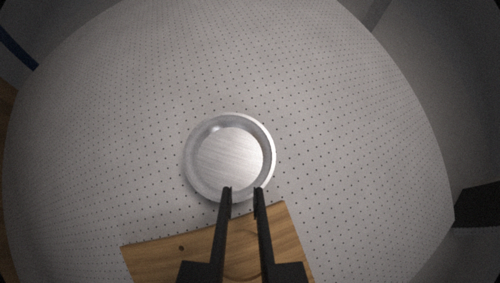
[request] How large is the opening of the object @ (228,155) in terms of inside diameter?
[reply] 8.0 cm
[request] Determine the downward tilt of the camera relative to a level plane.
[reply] 73°
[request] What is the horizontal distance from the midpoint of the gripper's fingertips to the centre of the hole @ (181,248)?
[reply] 7.9 cm
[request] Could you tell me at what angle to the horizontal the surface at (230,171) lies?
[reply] 0°
